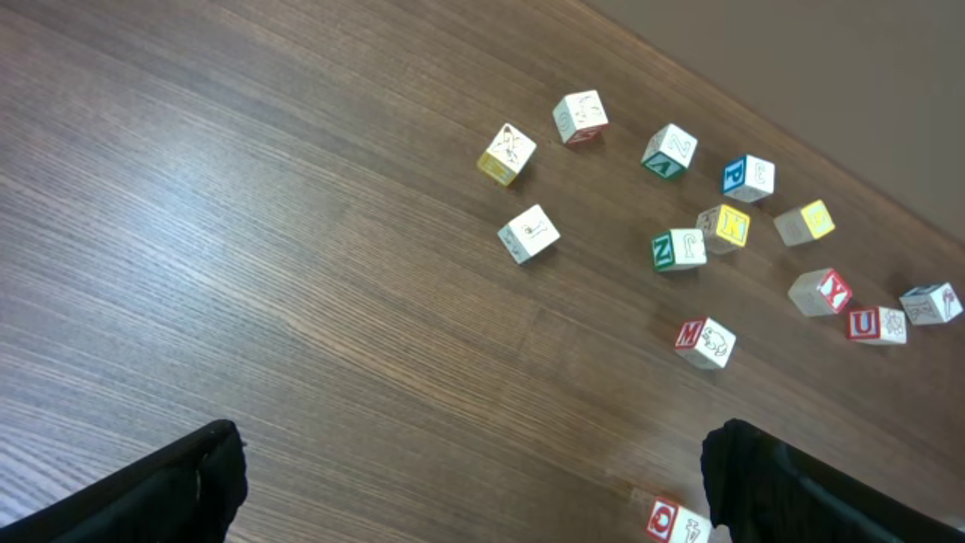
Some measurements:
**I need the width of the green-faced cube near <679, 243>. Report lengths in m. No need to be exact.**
0.04 meters

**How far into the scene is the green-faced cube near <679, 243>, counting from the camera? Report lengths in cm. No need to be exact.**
39 centimeters

